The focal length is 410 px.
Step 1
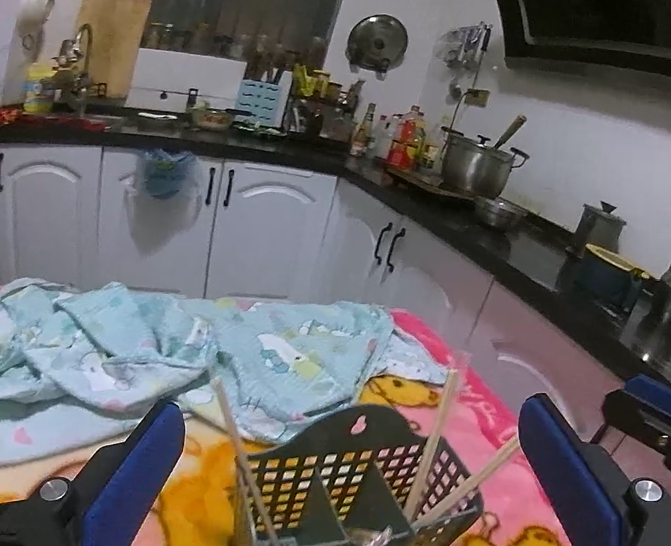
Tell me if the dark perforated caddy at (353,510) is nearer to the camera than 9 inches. Nope.
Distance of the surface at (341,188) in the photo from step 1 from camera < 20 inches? Nope.
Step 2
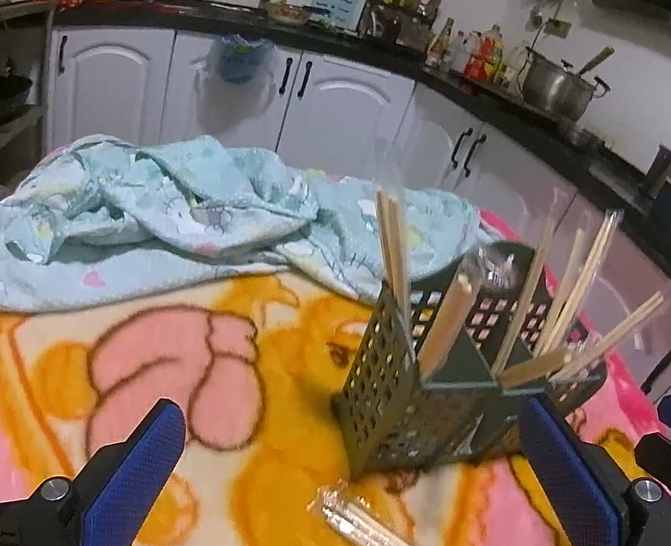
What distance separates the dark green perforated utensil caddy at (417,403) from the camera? 8.5 inches, roughly.
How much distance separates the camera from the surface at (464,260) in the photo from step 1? It's roughly 33.4 inches from the lens.
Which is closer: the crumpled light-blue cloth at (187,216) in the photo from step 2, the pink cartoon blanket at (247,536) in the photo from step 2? The pink cartoon blanket sits closer.
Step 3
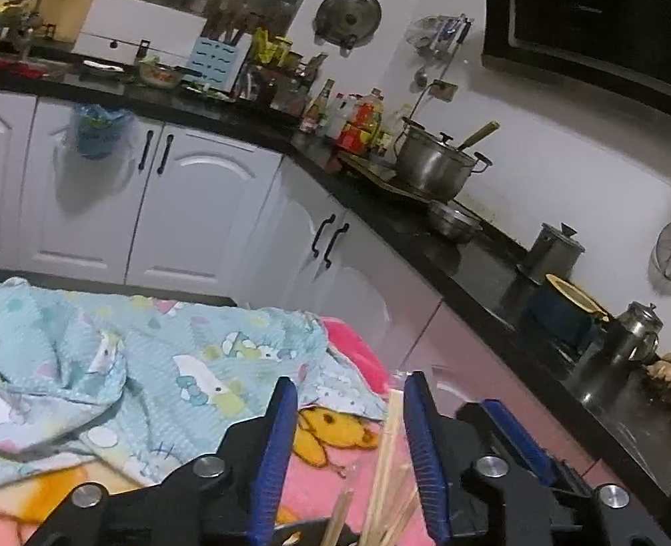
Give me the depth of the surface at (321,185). 43.9 inches from the camera.
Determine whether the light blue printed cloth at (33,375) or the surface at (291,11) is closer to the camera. The light blue printed cloth at (33,375) is closest.
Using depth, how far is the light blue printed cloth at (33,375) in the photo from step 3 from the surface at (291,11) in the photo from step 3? They're about 70.3 inches apart.
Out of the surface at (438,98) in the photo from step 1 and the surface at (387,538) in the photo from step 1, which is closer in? The surface at (387,538) in the photo from step 1 is closer to the camera.
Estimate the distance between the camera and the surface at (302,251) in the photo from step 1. The surface at (302,251) in the photo from step 1 sits about 60.0 inches away.
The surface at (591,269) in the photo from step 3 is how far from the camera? Roughly 38.8 inches from the viewpoint.
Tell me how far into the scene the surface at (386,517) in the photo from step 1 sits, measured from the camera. Close to 10.5 inches.
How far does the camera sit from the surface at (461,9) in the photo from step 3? The camera is 59.2 inches from the surface at (461,9) in the photo from step 3.
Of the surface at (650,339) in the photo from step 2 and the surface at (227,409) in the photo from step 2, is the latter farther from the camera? Nope.
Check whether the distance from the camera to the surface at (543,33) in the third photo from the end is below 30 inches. Nope.
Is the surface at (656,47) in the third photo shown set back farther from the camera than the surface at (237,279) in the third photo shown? Nope.
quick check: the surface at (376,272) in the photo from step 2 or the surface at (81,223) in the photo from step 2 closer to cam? It's the surface at (81,223) in the photo from step 2.
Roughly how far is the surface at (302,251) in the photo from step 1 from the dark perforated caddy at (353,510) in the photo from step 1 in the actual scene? 49.6 inches or so.
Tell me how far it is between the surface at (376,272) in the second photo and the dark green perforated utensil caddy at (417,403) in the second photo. I get 8.9 inches.
